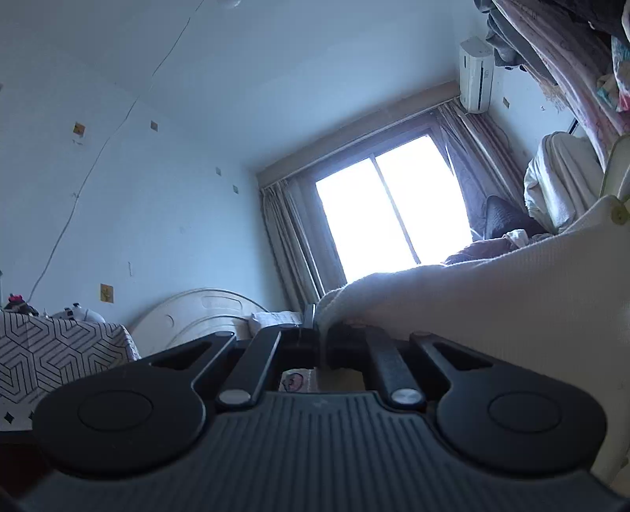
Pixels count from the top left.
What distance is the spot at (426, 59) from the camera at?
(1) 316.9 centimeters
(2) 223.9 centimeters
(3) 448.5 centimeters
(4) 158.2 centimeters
(2)

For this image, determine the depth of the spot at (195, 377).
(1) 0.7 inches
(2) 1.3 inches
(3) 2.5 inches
(3)

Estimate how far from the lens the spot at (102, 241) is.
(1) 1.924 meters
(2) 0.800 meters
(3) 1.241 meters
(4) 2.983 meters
(3)

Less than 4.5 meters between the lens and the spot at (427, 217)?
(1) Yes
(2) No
(1)

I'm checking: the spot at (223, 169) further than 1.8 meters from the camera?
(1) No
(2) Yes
(2)

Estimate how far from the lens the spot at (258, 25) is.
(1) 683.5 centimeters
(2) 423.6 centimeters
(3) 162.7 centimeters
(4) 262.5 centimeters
(3)

